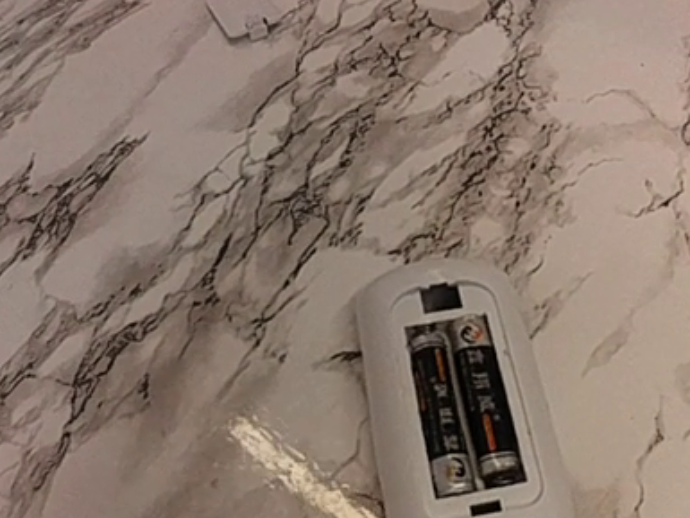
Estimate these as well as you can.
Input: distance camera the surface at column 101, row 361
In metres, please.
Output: About 0.184 m from the camera.
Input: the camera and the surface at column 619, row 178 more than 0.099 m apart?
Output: yes
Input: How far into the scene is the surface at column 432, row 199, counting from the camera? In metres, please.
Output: 0.203 m, roughly.
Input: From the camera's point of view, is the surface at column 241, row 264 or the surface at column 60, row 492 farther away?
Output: Looks like the surface at column 241, row 264.
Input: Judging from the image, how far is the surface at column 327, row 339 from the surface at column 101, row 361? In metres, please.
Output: Looks like 0.075 m.
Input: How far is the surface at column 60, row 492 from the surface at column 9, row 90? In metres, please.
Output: roughly 0.226 m
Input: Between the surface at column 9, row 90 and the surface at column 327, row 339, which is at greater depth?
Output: That's the surface at column 9, row 90.
